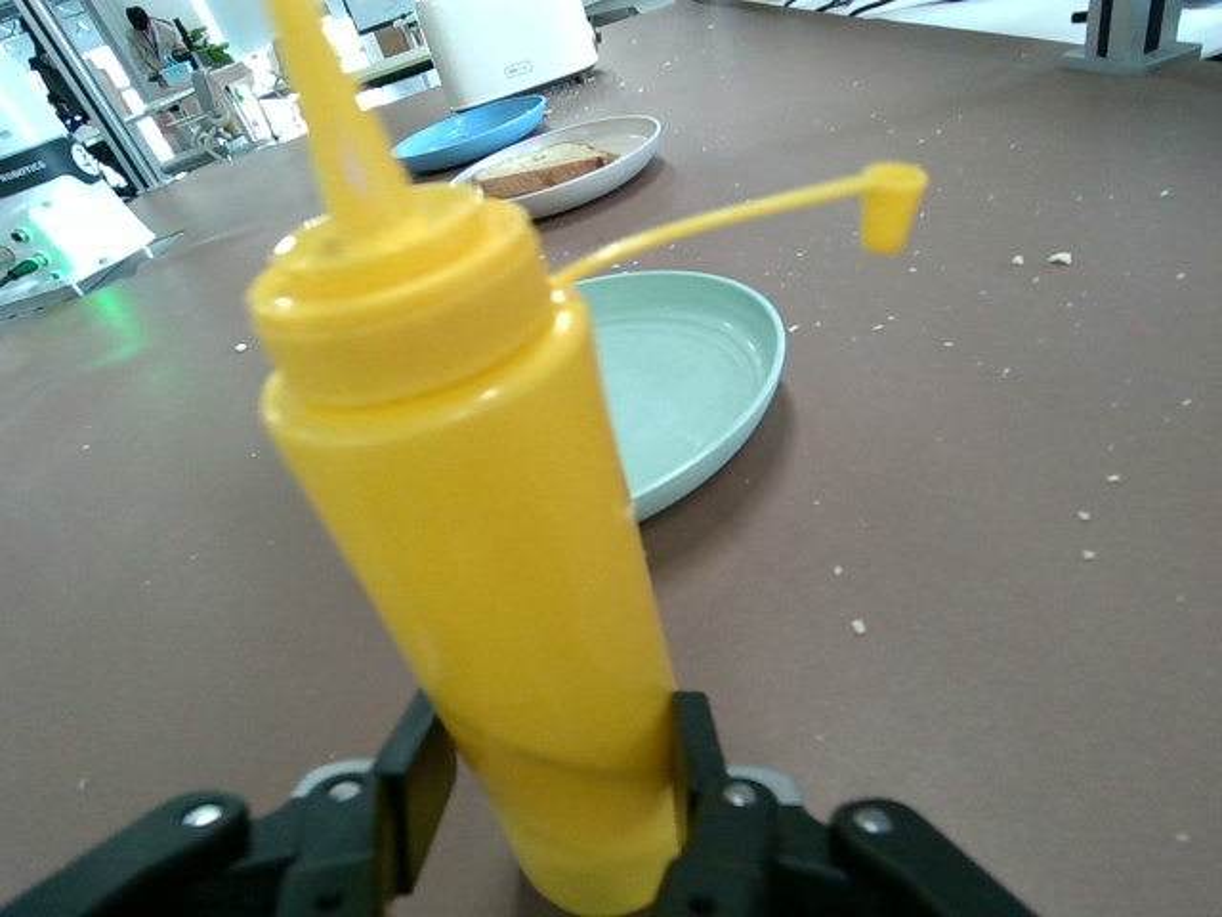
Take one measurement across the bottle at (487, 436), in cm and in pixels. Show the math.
Physical size ≈ 3.8 cm
Edge pixels: (329, 528), (596, 373)
Size in the image = √((596 - 329)² + (528 - 373)²) = 309 px
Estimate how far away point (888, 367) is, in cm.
30.6
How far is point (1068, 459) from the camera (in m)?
0.238
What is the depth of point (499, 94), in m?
1.044
